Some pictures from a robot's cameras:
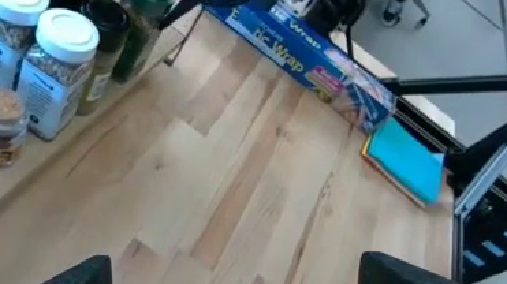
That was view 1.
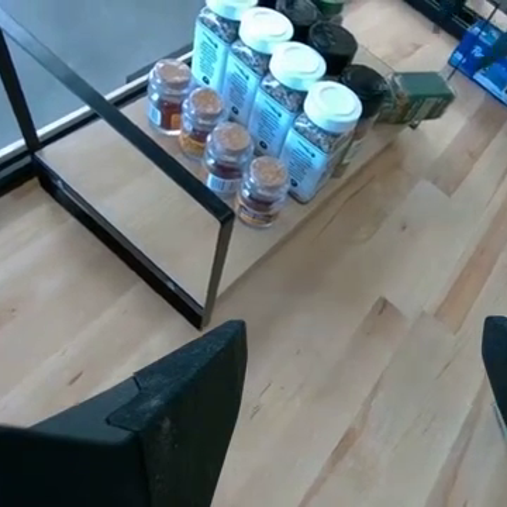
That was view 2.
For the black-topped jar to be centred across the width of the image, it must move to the left.
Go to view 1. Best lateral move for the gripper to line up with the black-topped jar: left.
